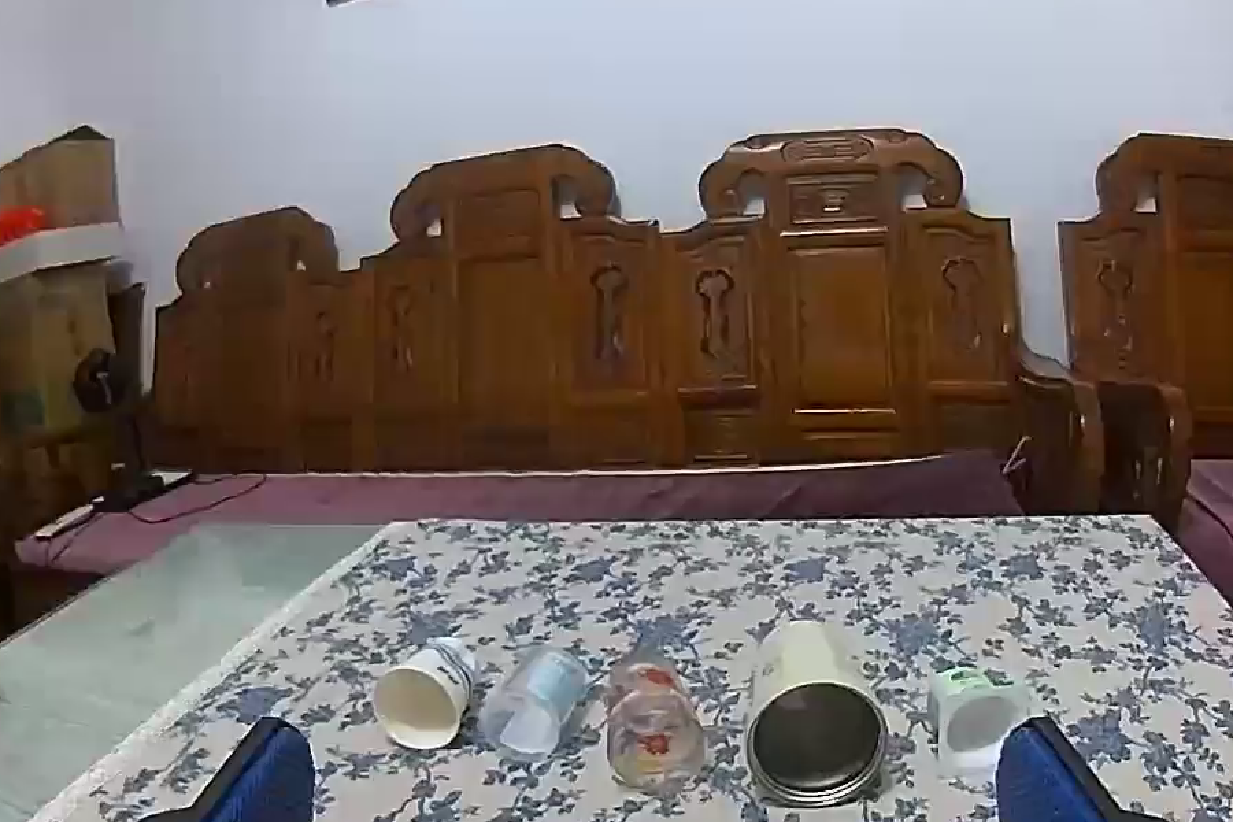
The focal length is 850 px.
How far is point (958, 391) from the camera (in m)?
1.539
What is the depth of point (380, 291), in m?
1.822
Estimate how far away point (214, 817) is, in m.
0.087
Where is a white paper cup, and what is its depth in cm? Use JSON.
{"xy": [419, 698], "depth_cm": 60.5}
